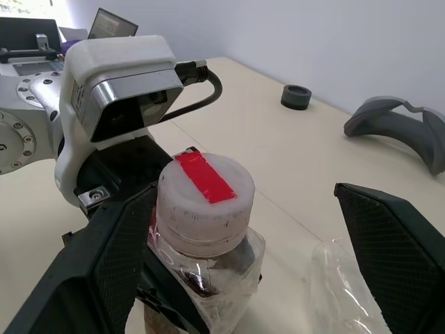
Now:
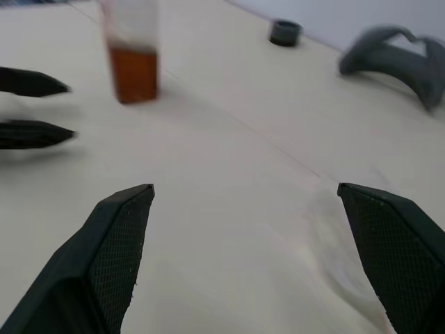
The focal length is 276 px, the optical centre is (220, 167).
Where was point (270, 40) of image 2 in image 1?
[283, 104]
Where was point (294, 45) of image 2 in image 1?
[304, 109]
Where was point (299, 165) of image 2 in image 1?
[312, 222]
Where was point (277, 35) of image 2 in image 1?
[289, 100]
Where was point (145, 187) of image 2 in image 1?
on the gripper
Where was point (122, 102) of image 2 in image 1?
hidden
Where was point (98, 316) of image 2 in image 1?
on the gripper
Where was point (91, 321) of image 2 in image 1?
on the gripper
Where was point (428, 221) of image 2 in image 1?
on the gripper
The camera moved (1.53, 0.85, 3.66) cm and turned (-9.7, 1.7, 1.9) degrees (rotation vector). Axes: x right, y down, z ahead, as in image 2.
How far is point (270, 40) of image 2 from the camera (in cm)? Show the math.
Match in image 1: (283, 104)
Lens distortion: small
With the camera's turn undone = (283, 104) rotated by (9.7, -1.7, -1.9) degrees = (275, 51)
Parallax in y = 51 - 40 = 11 px
Pixels from centre = 51 - 167 = -116 px
Depth = (focal length * move down - pixels from centre * move ahead) / parallax = (276 * 0.85 - (-116) * 3.66) / 11 = (234.6 - (-424.56)) / 11 = 659.16 / 11 = 59.9 cm
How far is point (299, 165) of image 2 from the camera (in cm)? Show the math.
Match in image 1: (312, 222)
Lens distortion: small
With the camera's turn undone = (312, 222) rotated by (9.7, -1.7, -1.9) degrees = (302, 171)
Parallax in y = 171 - 165 = 6 px, too small to triangulate
Depth by eye: about 31.8 cm
